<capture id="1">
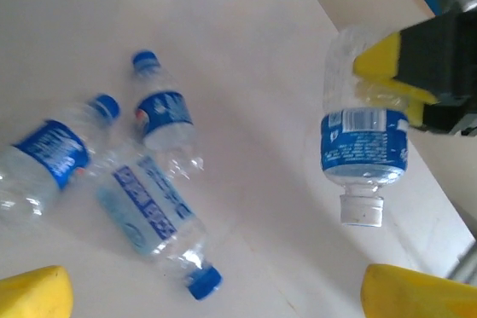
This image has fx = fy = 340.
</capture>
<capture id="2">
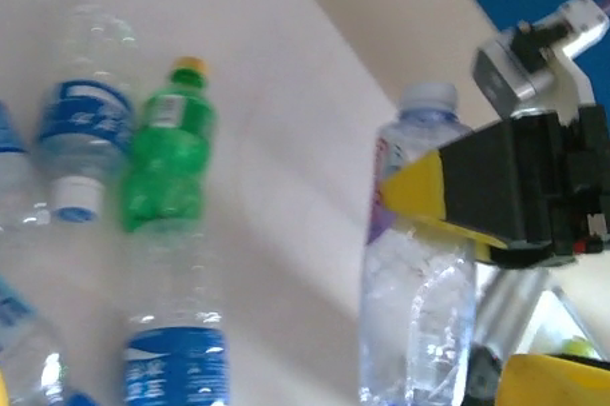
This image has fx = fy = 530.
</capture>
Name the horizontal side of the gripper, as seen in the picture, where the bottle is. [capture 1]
Left
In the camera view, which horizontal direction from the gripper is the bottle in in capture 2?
Right
